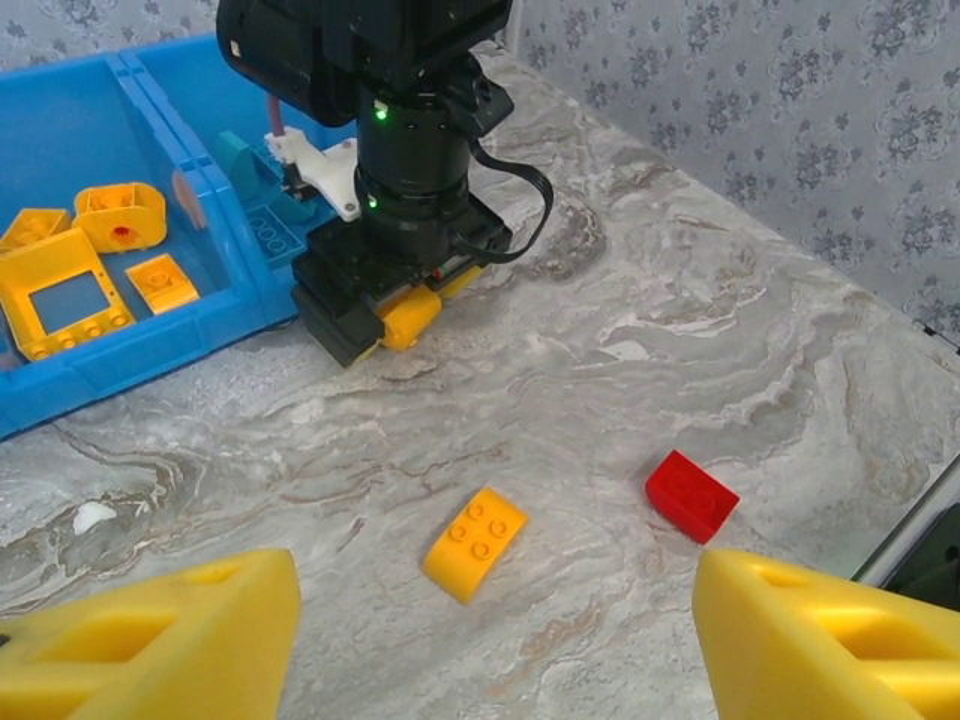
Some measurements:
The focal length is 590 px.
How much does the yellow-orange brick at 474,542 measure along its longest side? 6.0 cm.
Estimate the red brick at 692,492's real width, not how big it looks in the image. 4.8 cm.
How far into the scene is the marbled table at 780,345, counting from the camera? 46.0 cm.
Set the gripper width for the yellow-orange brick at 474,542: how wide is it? 3.2 cm.
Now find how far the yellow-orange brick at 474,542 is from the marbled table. 29.6 cm.
